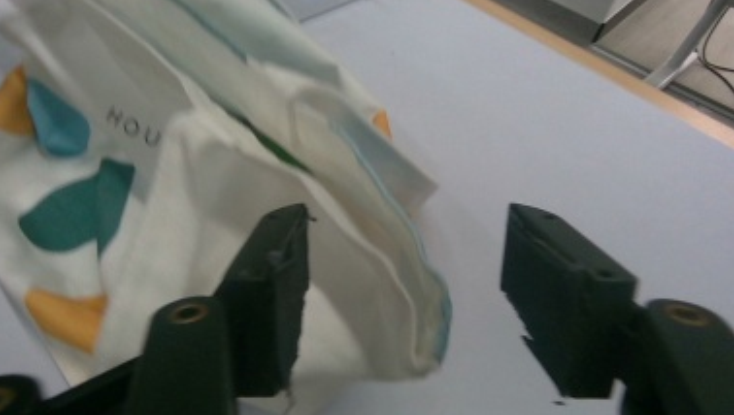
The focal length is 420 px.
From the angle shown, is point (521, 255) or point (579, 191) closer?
point (521, 255)

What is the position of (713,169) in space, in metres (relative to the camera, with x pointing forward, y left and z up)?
(0.329, -0.274, 0.030)

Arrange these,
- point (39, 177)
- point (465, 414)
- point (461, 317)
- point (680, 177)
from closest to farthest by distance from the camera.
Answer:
point (465, 414)
point (461, 317)
point (39, 177)
point (680, 177)

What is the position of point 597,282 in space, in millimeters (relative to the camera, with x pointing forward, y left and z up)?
(68, -37, -12)

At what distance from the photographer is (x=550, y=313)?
79 mm

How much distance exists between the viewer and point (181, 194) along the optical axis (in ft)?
0.466

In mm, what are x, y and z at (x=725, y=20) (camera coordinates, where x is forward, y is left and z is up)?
(1751, -1496, 783)

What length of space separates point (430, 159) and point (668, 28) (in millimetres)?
1940

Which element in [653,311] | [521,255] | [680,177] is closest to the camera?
[653,311]

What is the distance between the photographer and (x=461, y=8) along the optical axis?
45.0 centimetres

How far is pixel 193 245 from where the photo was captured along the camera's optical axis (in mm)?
144

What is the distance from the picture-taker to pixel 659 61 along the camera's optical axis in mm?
1560

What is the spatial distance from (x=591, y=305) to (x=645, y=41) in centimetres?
199.6

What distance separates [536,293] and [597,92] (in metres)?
0.365

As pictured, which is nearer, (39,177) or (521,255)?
(521,255)

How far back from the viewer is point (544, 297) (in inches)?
3.19

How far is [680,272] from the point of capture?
0.889 feet

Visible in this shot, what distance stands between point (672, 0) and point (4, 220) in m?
2.378

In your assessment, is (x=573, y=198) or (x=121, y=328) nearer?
(x=121, y=328)

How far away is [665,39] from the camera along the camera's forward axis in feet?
5.401

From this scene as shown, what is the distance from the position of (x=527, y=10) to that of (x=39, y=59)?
1788 mm

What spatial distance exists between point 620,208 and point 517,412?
17.0 centimetres

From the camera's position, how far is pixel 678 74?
1512mm
